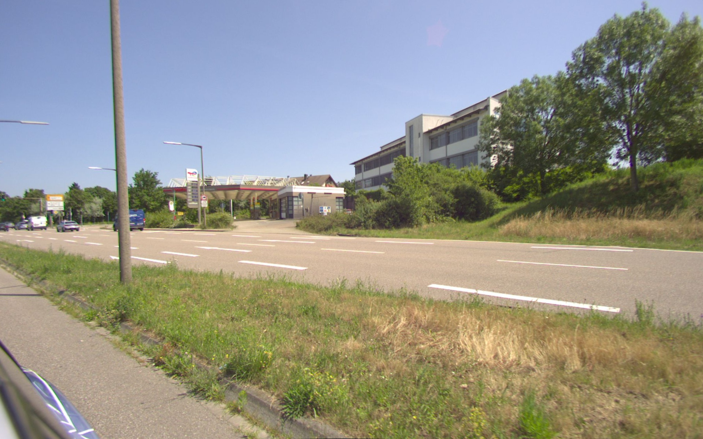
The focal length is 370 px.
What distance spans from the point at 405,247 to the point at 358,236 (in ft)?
26.6

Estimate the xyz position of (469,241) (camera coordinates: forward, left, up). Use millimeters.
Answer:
(16713, -5652, -1064)

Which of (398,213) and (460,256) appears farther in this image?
(398,213)

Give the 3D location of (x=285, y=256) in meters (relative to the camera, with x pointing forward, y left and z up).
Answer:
(13.44, 2.22, -1.37)

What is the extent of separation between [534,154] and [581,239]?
1551 centimetres

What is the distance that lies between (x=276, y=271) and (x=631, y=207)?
20.0 metres

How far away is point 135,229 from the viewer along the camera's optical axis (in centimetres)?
4208

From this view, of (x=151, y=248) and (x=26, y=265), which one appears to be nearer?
(x=26, y=265)

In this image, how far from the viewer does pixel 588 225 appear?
50.5ft

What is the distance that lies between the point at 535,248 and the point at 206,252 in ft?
44.0

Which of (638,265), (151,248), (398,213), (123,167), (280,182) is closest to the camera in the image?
(123,167)

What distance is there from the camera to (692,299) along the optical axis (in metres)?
5.73

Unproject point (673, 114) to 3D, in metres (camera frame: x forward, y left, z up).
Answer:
(16.98, -15.20, 4.69)

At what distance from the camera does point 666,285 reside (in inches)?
260

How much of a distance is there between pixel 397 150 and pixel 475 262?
64242 mm

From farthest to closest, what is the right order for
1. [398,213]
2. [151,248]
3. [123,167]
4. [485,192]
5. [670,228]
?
[485,192], [398,213], [151,248], [670,228], [123,167]

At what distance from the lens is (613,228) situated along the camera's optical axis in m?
14.6

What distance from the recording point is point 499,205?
121 ft

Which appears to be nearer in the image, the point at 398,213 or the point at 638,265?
the point at 638,265

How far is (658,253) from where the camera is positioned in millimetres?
10494

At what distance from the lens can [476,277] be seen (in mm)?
8074

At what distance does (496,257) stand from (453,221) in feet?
56.4

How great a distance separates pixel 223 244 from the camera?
20304 millimetres
